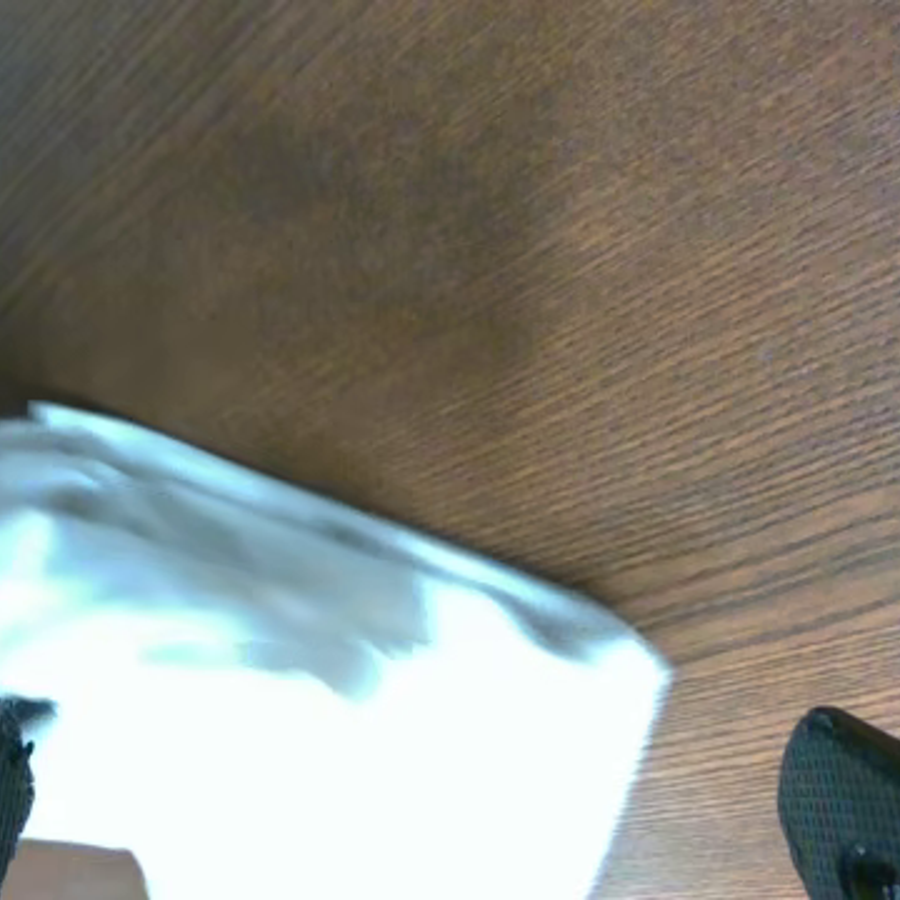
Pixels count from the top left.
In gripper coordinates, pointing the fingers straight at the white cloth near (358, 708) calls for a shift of 1 centimeter to the left and 9 centimeters down.
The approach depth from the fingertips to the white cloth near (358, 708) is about 10 centimeters.
